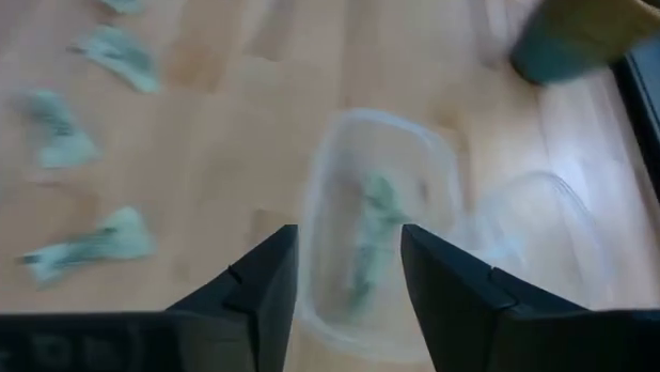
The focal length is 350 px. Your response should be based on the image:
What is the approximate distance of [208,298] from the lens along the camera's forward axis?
62 mm

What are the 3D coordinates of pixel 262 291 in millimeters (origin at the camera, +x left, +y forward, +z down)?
(13, 66, 20)

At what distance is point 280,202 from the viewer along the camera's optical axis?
237mm

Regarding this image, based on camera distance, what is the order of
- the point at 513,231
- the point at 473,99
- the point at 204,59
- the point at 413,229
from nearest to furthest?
the point at 413,229, the point at 204,59, the point at 513,231, the point at 473,99

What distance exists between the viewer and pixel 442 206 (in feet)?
0.906

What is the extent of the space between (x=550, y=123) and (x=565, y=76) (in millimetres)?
48

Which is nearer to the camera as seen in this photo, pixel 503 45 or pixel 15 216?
pixel 15 216

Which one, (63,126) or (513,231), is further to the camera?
(513,231)

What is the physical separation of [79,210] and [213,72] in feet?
0.430

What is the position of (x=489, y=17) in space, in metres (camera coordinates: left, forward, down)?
(-0.187, 0.408, -0.198)

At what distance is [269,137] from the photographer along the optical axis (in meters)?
0.254

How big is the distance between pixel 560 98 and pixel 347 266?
1.060 feet

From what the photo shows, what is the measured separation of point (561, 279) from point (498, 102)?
174 mm

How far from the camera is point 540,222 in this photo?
30.2cm

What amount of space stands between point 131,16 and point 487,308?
0.303 m

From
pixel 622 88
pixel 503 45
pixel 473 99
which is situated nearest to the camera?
pixel 473 99

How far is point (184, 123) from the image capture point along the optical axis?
23.7cm

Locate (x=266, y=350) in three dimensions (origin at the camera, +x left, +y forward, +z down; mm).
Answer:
(12, 68, 32)

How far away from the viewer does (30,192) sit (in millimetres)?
192

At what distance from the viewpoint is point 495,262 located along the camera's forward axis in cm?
27.0

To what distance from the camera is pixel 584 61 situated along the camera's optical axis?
0.329m

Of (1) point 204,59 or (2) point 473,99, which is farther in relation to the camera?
(2) point 473,99

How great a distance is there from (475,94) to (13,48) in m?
0.370
